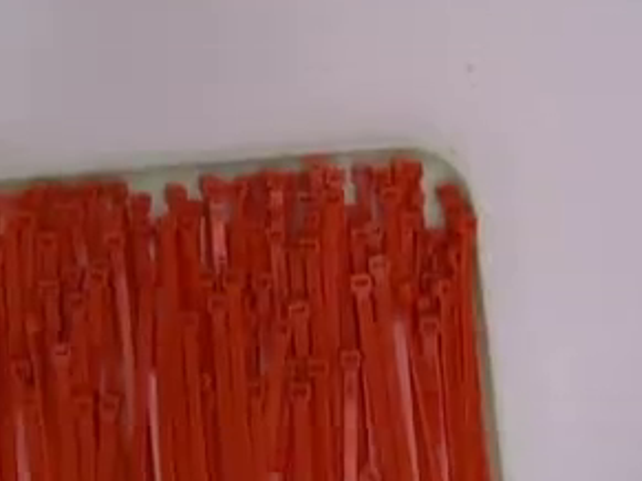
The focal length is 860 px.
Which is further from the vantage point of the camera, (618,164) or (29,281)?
(618,164)

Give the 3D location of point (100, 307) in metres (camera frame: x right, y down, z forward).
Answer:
(-0.098, 0.030, 0.377)

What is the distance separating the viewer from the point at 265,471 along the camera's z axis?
376 mm

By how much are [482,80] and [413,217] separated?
79mm

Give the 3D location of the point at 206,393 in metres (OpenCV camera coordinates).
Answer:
(-0.051, 0.068, 0.380)

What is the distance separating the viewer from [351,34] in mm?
419

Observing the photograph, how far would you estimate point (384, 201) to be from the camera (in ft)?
1.298

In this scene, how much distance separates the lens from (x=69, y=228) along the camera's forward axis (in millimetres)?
384

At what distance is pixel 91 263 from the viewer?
1.251 feet

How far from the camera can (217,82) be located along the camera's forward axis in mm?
410

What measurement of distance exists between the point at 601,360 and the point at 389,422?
0.105 metres

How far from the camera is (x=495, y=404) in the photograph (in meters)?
0.399

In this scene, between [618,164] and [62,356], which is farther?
[618,164]

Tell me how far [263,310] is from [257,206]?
4.8 centimetres

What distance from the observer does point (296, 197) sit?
39.6cm

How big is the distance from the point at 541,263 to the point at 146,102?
20.0 cm

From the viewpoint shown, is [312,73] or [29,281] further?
[312,73]

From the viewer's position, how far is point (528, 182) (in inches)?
16.37

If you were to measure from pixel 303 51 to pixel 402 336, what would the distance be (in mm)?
143

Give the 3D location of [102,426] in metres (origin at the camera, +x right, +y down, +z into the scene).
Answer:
(-0.097, 0.083, 0.373)

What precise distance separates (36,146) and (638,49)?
29.2cm
